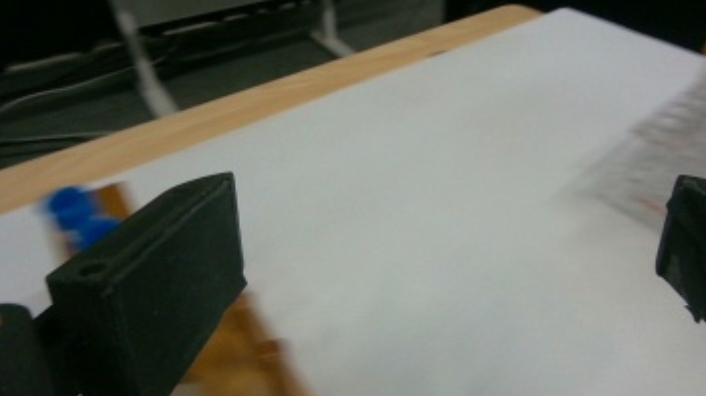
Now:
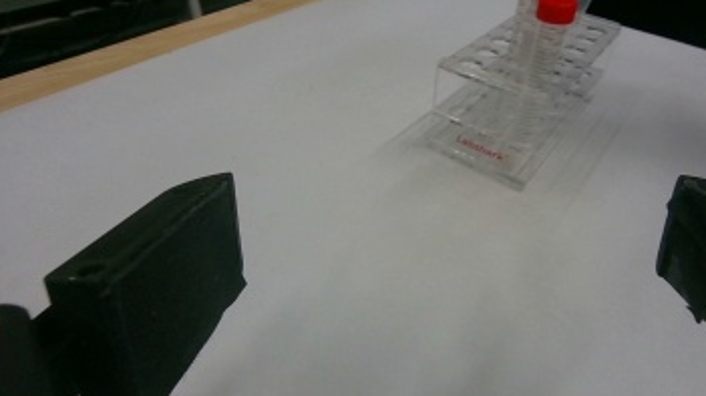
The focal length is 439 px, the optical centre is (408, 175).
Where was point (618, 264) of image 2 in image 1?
out of view
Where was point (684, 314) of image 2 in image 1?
out of view
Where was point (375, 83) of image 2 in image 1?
[543, 129]
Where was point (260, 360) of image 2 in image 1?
[477, 374]
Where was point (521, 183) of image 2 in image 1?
hidden
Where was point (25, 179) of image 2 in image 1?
[271, 188]
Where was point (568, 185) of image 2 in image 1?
out of view
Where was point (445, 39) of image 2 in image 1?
[605, 89]
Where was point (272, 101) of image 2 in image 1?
[454, 138]
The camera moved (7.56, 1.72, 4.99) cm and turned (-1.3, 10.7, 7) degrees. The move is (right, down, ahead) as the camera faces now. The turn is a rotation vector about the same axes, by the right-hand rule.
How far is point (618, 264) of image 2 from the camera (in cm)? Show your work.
Match in image 1: out of view, so can't triangulate
Depth: about 26.0 cm
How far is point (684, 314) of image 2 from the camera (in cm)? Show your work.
Match in image 1: out of view, so can't triangulate
Depth: about 23.7 cm
